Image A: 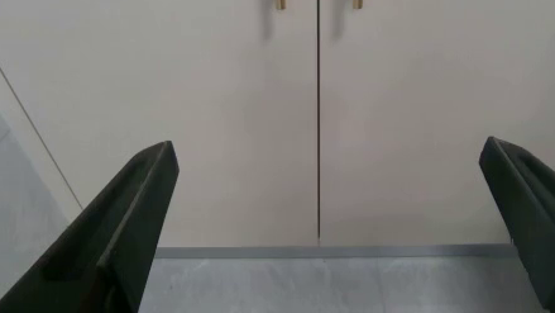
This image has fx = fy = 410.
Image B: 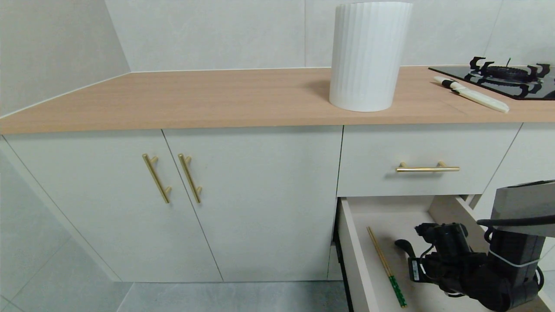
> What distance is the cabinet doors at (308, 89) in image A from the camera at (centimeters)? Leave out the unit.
49.2
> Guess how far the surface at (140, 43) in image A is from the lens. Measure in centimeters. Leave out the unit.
46.4
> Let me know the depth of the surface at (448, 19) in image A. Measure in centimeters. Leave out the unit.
42.6
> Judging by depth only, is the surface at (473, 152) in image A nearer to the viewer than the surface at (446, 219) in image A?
yes
